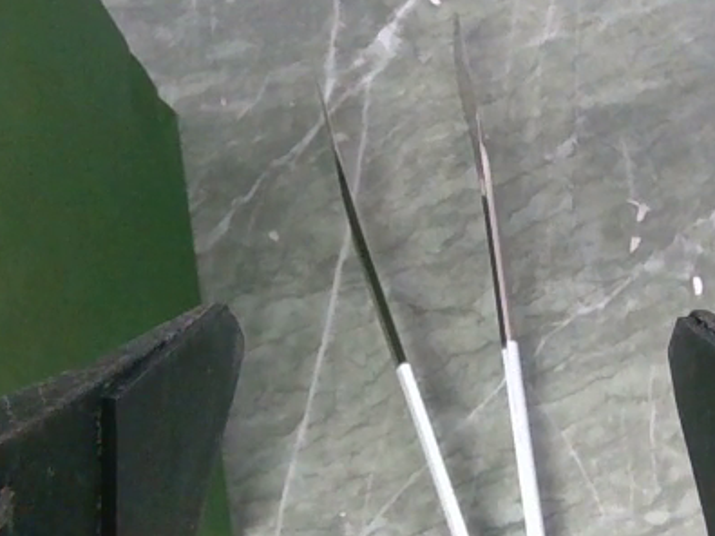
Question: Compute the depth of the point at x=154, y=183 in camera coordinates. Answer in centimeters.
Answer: 33.7cm

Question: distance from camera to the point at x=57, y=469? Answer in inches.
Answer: 3.8in

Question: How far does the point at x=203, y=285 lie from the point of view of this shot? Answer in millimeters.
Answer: 370mm

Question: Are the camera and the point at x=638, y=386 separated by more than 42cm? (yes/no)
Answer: no

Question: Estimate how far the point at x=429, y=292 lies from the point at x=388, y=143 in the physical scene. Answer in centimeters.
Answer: 7.4cm

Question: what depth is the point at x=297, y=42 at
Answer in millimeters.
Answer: 392mm

